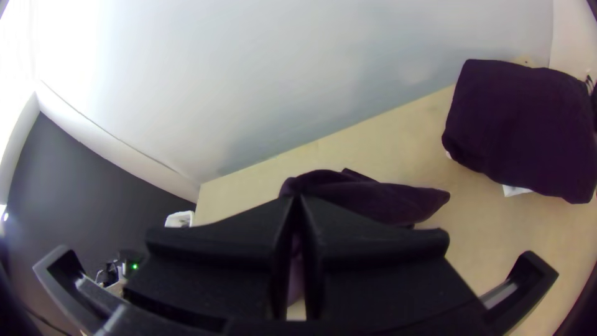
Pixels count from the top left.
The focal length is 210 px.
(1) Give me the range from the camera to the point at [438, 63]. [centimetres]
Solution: ~44.9 cm.
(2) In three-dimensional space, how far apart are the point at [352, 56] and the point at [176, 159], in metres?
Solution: ~0.986 m.
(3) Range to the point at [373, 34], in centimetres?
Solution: ~42.2 cm.
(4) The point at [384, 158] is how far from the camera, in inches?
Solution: ~16.0 in.
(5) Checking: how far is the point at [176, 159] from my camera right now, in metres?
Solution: ~1.002 m.
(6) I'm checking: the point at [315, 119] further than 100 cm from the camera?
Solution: No.
